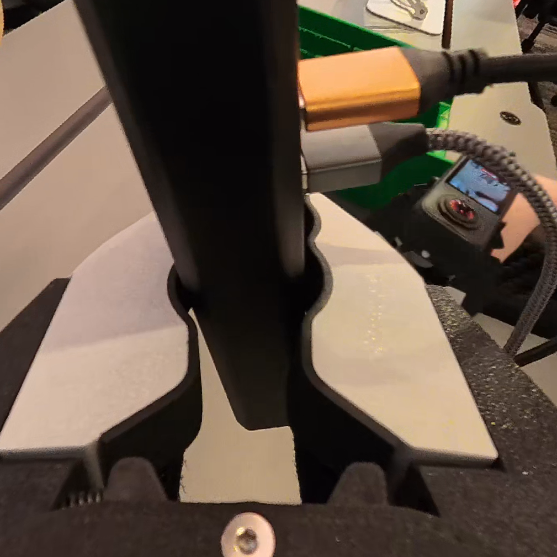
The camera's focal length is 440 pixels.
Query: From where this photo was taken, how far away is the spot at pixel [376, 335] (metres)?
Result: The depth is 0.084 m.
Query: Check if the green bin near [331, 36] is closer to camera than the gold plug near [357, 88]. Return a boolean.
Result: False
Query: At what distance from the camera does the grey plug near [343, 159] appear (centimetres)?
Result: It's about 7.5 cm away.
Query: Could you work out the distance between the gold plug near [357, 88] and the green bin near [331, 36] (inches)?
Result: It's about 22.3 in.
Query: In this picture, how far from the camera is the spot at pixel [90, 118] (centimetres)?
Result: 47.7 cm.
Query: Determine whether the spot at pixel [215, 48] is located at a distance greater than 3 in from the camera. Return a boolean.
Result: False
